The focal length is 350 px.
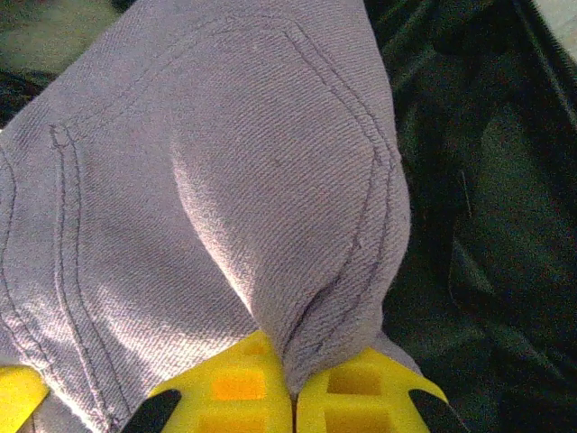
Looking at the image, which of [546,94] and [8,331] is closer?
[8,331]

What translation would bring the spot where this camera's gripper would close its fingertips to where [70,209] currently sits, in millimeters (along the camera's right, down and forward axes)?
(-92, -38, 52)

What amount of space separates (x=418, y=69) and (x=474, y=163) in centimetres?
6.9

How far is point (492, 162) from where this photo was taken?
195 millimetres

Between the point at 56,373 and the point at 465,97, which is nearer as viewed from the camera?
the point at 56,373

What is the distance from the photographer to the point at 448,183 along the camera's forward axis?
204mm

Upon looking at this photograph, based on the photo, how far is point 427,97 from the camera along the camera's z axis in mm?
216

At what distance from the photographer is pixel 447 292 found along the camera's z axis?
0.703 ft

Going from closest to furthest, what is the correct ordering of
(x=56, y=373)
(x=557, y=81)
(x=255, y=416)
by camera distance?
(x=255, y=416) → (x=56, y=373) → (x=557, y=81)

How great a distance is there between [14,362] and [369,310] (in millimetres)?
150

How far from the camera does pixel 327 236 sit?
0.254 feet

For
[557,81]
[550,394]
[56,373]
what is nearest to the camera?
[56,373]

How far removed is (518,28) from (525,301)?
0.143 meters

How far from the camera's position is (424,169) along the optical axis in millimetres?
214

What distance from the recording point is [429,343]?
22.2cm

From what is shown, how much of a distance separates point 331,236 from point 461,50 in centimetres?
18.5

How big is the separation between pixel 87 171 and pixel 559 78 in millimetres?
217

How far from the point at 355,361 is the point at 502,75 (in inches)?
7.36

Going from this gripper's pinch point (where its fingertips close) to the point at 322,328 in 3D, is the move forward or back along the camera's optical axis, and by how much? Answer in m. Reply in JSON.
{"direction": "back", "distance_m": 0.022}

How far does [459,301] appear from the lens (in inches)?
8.30

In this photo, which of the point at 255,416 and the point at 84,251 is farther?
the point at 84,251

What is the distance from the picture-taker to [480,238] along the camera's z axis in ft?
0.661

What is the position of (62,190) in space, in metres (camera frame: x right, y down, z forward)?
(-0.095, -0.011, 0.146)

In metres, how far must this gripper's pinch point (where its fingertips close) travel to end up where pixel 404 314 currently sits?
0.156

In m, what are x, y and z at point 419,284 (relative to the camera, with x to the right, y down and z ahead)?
(0.083, 0.043, 0.224)

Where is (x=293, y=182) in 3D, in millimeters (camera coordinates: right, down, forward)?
(1, -8, 85)

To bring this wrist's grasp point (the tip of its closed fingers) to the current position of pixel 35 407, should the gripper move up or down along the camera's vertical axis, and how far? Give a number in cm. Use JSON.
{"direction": "down", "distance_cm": 4.5}
